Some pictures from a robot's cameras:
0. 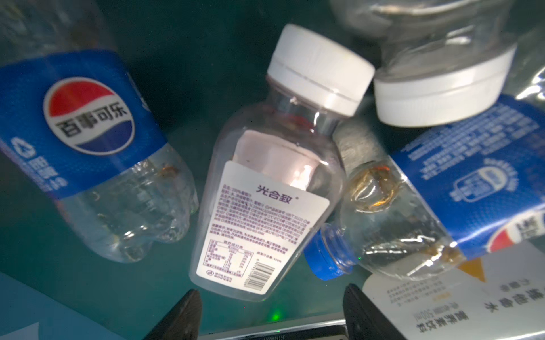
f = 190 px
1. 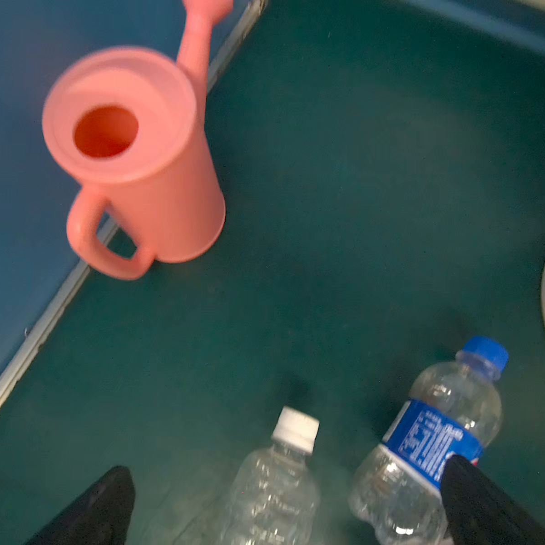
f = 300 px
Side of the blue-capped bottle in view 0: left.
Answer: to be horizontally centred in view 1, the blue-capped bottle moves left.
